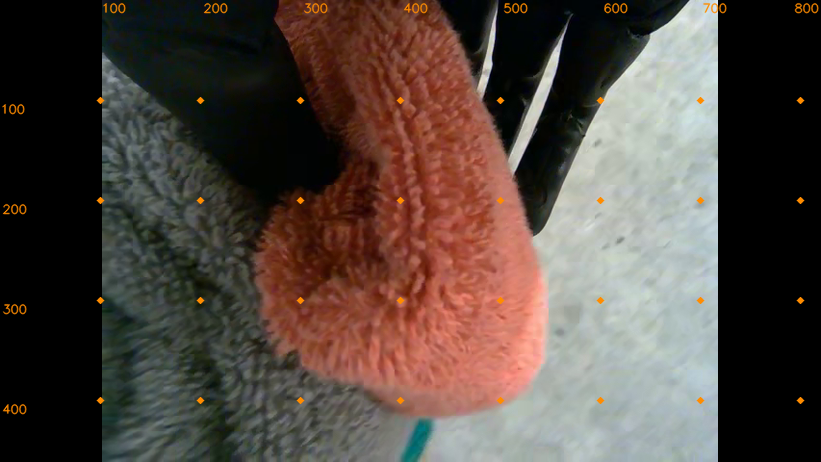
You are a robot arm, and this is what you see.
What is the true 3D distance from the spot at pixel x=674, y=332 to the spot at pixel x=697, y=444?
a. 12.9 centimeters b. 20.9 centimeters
a.
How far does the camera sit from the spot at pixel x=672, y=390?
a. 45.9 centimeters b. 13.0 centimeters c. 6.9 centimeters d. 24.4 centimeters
a.
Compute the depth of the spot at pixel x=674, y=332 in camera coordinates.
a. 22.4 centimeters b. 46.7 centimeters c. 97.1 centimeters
b.
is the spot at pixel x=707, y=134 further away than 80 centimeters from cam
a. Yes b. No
b.
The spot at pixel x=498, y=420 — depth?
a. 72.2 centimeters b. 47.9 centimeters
b.
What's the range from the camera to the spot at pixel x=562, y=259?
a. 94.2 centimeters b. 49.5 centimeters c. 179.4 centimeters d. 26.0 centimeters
b.
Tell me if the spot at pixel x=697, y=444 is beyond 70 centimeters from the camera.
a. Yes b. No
b.
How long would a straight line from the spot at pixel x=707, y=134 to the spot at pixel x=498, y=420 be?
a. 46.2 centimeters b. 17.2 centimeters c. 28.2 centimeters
a.
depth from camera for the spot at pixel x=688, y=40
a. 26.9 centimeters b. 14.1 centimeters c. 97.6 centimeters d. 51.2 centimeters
d.
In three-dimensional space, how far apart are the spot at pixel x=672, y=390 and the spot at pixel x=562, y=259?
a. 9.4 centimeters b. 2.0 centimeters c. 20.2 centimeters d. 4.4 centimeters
c.
